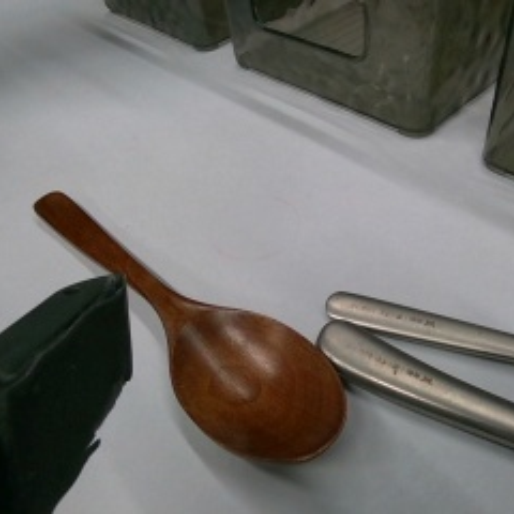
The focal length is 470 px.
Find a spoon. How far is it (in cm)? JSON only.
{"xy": [255, 380], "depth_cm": 13.0}
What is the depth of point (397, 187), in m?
0.21
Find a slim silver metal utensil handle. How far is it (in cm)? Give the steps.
Pixel: (373, 365)
Opposite edges: (479, 435), (497, 396)
Apparent span = √((497 - 479)² + (435 - 396)²) = 43 px
Actual span ≈ 1.3 cm
Depth = focal length × actual span / apparent span = 470 × 1.3 / 43 = 14.2 cm
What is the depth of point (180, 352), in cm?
14.5
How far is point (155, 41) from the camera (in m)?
0.35
